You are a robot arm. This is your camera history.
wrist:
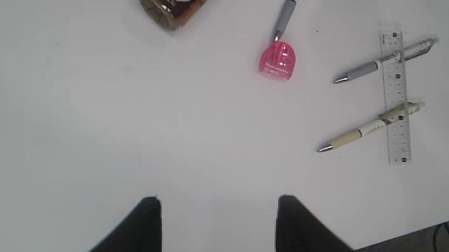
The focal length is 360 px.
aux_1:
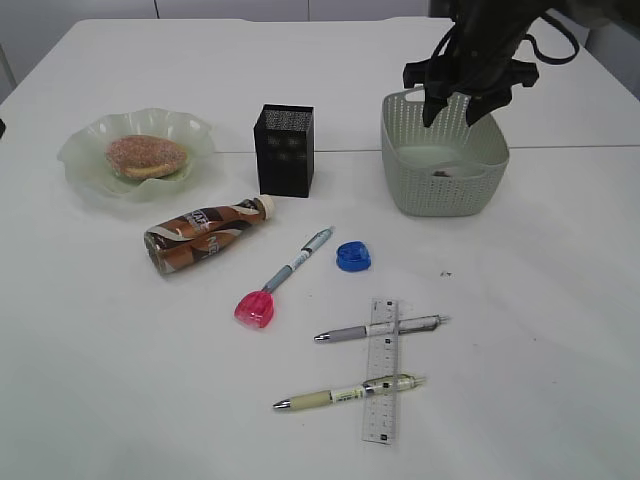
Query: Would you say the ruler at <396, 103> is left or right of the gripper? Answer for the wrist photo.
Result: right
